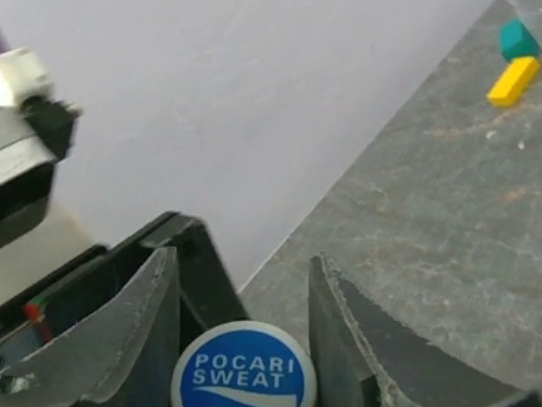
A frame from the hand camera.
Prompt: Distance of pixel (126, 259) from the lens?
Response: 0.213 m

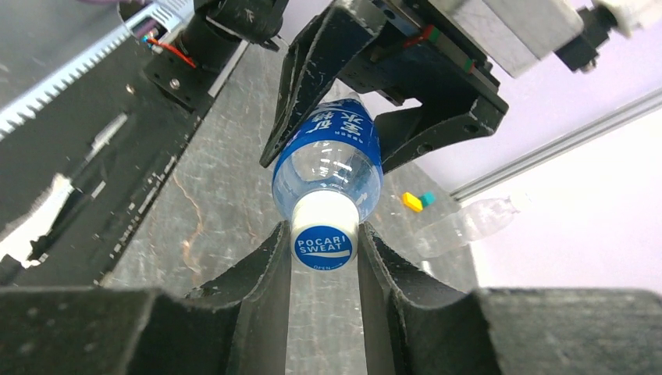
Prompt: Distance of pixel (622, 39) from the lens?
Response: 0.673 m

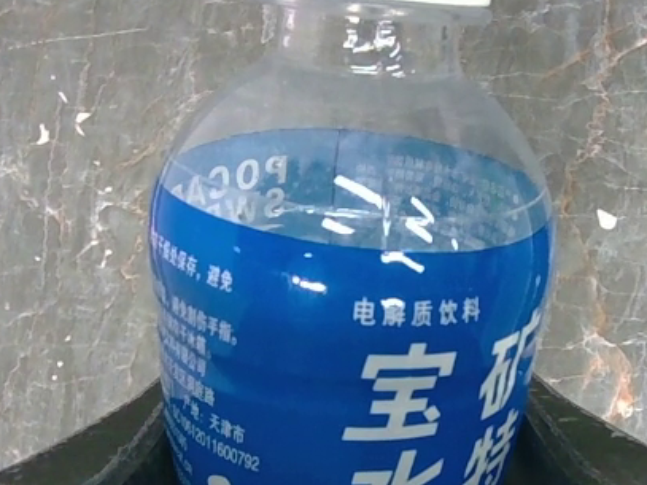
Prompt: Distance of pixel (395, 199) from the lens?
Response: 0.078 m

